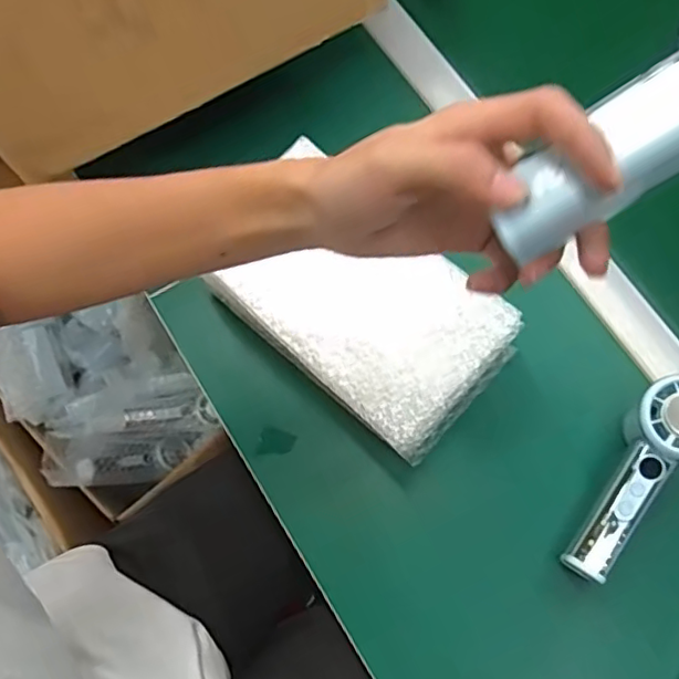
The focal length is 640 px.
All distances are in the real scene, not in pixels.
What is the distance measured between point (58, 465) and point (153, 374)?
16.9 centimetres

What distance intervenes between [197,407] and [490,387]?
535mm

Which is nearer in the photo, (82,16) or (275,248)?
(275,248)

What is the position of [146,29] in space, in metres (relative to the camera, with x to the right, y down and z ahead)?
(-0.133, -0.215, 0.495)

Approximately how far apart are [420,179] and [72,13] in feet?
1.047

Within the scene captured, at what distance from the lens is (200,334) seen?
0.540 m

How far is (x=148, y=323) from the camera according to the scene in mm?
898

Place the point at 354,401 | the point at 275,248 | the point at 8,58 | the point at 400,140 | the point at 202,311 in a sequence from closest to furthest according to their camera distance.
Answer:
the point at 400,140 → the point at 275,248 → the point at 354,401 → the point at 8,58 → the point at 202,311

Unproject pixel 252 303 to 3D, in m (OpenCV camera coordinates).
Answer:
(-0.061, -0.024, 0.472)

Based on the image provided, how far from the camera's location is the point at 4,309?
0.396 meters

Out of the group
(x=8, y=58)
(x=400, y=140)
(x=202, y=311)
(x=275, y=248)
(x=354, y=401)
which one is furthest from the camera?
(x=202, y=311)

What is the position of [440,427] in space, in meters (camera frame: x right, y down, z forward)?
(0.077, 0.068, 0.477)

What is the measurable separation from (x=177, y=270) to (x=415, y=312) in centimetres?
16.6

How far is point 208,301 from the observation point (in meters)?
0.548

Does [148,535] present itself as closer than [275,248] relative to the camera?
No

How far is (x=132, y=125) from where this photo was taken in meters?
0.534

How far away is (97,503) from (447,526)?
58.5 centimetres

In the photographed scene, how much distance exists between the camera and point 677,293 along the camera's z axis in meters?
0.777

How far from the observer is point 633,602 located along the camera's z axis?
410 millimetres

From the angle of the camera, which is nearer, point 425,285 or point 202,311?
point 425,285

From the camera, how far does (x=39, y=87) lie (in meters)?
0.495

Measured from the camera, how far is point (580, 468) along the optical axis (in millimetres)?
451

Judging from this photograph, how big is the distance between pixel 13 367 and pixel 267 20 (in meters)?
0.630
